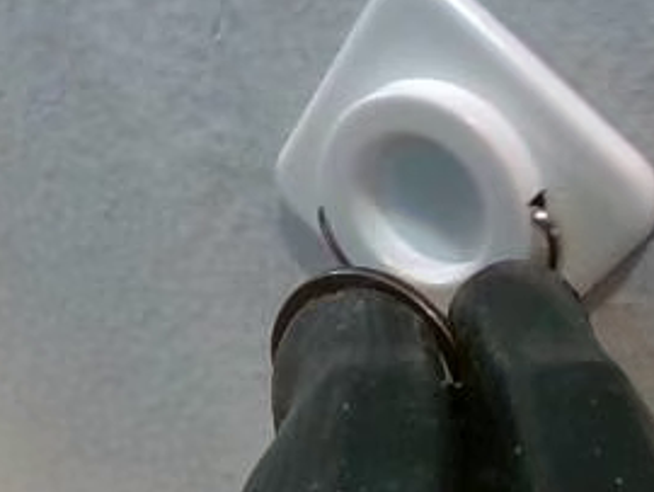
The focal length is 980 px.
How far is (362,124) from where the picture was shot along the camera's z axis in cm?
11.6

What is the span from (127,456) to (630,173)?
0.132 metres

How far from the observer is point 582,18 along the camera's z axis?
9.9cm

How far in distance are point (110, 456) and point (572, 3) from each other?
14.3cm

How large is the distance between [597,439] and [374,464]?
0.058 ft

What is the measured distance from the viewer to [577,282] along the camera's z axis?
11.0cm

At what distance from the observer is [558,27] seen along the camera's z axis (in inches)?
4.00

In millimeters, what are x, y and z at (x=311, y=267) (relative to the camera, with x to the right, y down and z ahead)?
(-2, 3, 140)

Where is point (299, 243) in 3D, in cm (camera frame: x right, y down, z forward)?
(-0.4, 0.0, 14.0)

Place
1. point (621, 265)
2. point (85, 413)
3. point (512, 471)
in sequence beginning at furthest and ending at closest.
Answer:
point (85, 413) → point (621, 265) → point (512, 471)

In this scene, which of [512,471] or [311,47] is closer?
[512,471]

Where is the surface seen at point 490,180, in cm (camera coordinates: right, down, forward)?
(1.8, -0.7, 10.6)

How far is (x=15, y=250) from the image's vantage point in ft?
0.627

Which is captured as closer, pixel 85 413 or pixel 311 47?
pixel 311 47

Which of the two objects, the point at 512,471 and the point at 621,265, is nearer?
the point at 512,471

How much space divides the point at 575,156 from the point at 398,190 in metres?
0.023

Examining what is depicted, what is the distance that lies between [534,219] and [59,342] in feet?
0.397

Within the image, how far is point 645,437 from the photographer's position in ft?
0.248

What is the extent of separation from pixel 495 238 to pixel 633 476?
0.045 meters

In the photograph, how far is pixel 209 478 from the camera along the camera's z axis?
0.182 meters

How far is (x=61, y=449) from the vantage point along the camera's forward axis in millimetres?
215

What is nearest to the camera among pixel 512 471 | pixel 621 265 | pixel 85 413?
pixel 512 471

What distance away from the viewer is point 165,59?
142mm
